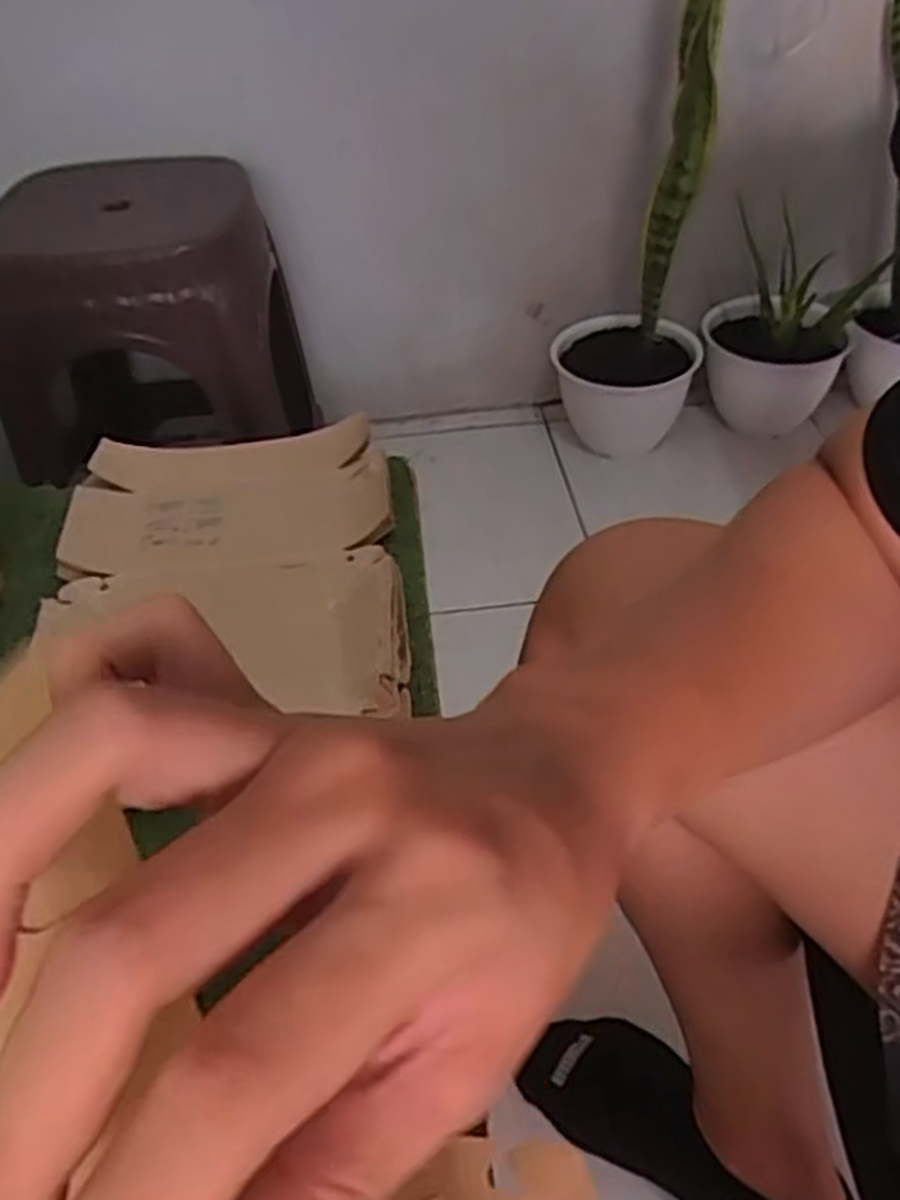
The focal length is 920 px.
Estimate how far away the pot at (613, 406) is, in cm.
136.9
